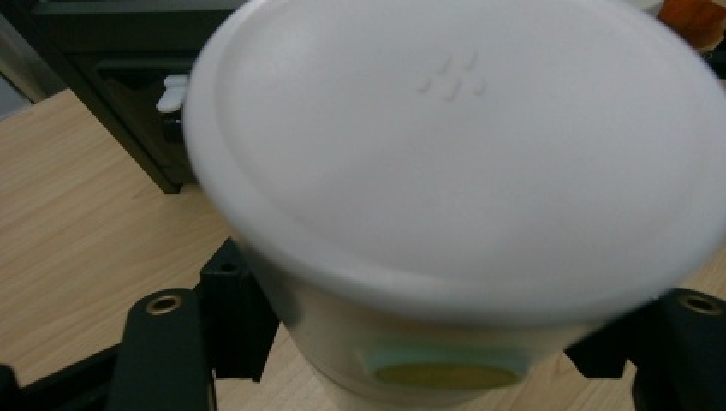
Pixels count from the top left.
If I'm looking through this camera, how far away is pixel <40, 321>?
Somewhere near 224 mm.
Pixel <281, 357> is how far from the camera?
206 mm, roughly.
Tell me the distance between pixel <107, 333> and pixel <156, 213>.
My estimate is 85 mm.
Can you see whether pixel <273, 350> or pixel <156, 213> is farther from the camera?
Pixel <156, 213>, it's more distant.
Check: pixel <50, 257> nearer than 200 mm to camera?
No.
What distance is pixel <31, 142> from the camera at?
316 mm or so.
What distance is pixel <107, 333> from the camera at?
I'd say 218 mm.
